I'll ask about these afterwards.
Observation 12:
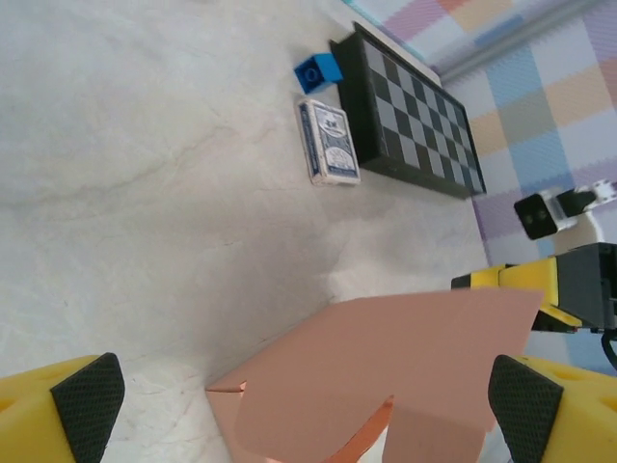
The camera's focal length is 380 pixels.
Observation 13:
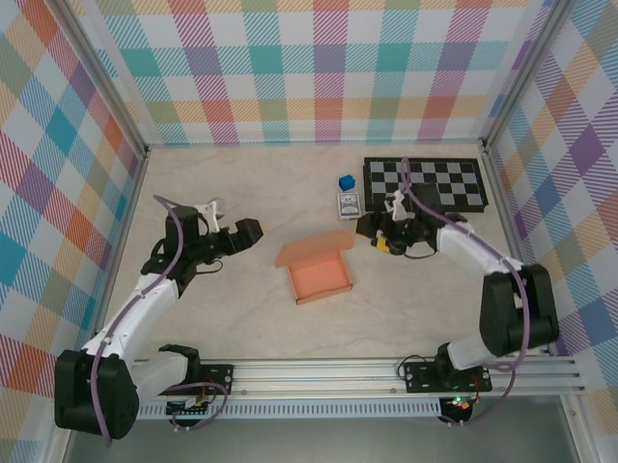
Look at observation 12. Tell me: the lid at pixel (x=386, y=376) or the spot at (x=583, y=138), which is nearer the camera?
the lid at pixel (x=386, y=376)

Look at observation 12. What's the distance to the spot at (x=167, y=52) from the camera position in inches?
about 11.8 inches

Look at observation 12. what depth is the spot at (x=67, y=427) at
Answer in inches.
about 2.9 inches

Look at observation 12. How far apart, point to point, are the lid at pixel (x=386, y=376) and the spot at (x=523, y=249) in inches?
about 27.0 inches

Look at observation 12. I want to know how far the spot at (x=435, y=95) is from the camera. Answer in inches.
about 24.6 inches

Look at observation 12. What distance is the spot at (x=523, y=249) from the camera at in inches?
about 29.2 inches

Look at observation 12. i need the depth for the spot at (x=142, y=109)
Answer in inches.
about 10.7 inches

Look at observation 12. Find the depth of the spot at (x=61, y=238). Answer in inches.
about 8.4 inches

